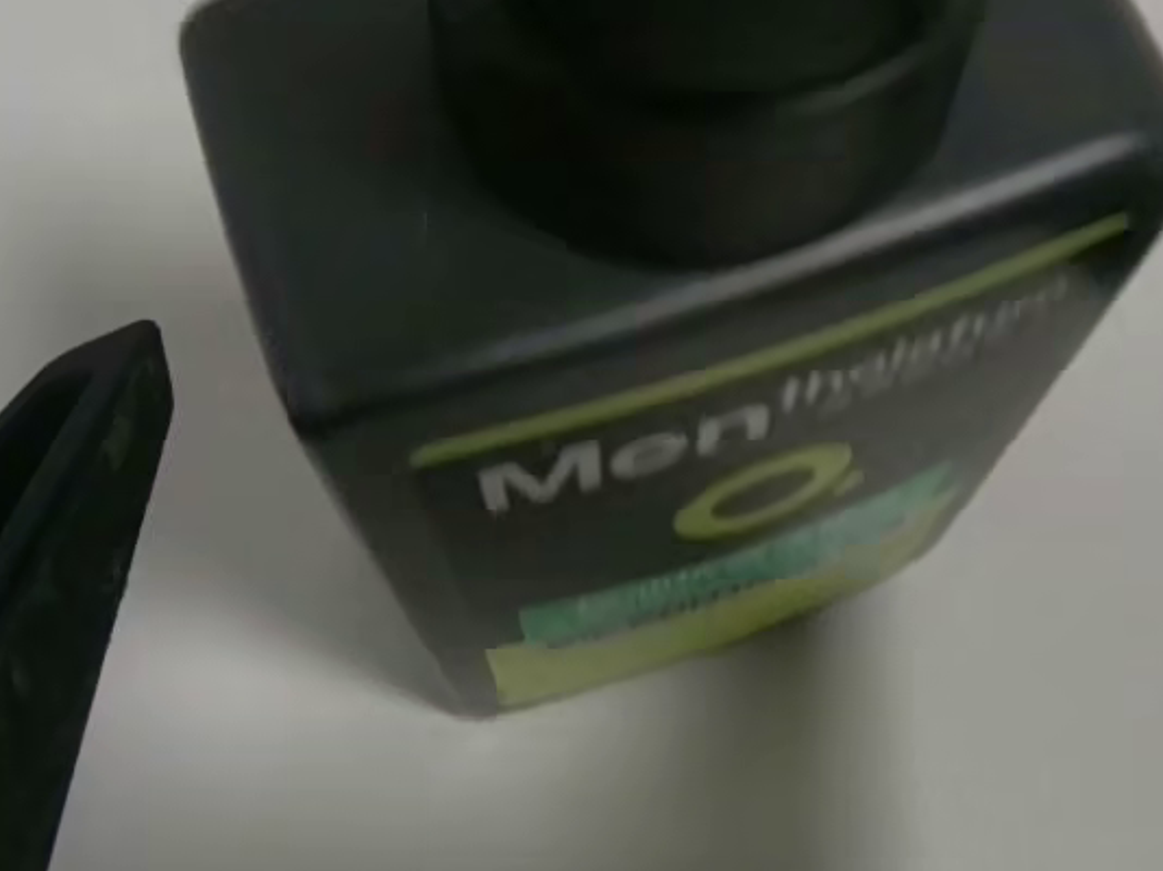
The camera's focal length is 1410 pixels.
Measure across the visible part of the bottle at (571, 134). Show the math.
Real size ≈ 5.9 cm
Endpoints: (216, 190), (1152, 45)
Size in pixels = √((1152 − 216)² + (190 − 45)²) = 947 px
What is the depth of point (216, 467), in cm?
19.0
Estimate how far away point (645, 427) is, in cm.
9.2
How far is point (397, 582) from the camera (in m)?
0.109
